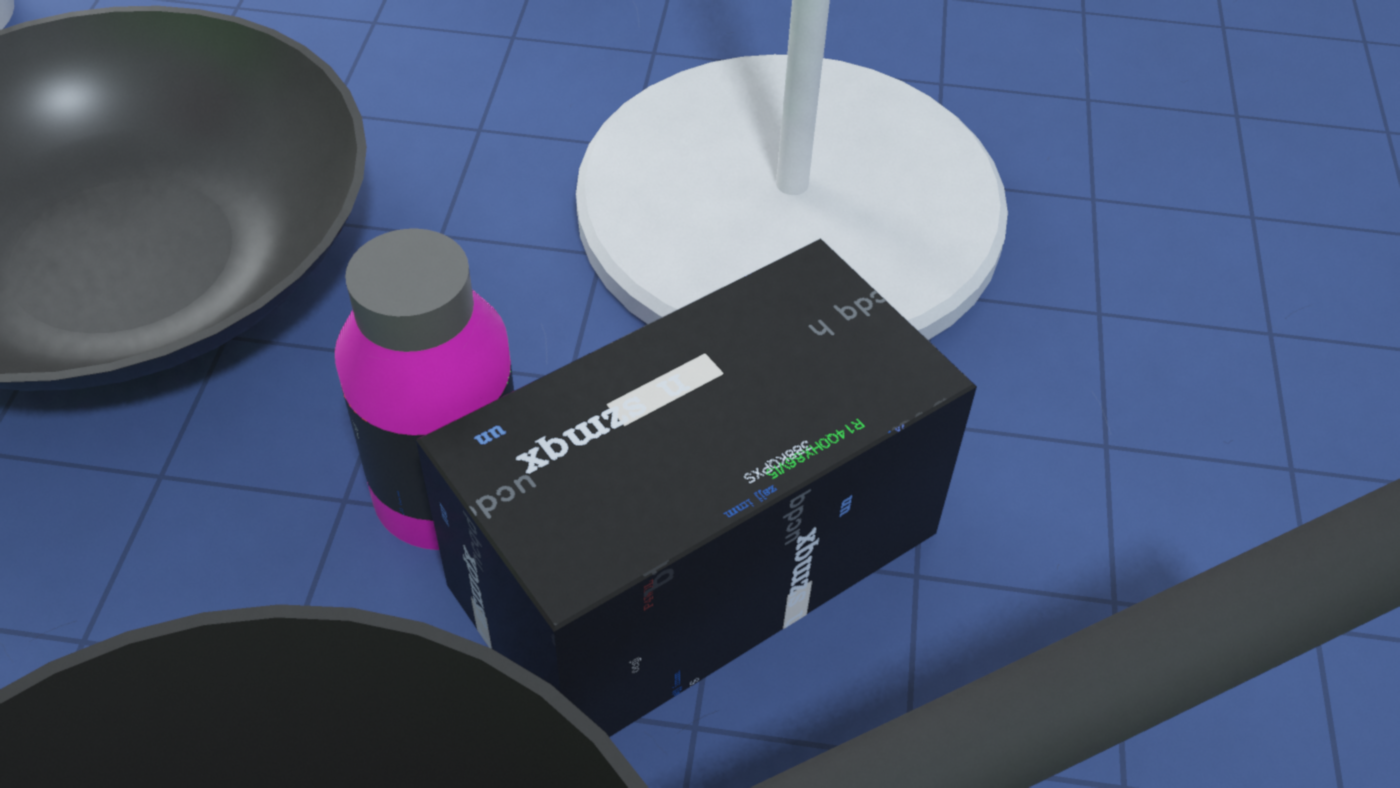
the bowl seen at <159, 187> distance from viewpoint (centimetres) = 49.2
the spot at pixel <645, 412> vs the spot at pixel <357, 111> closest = spot at pixel <645, 412>
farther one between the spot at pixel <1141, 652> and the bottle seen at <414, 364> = bottle seen at <414, 364>
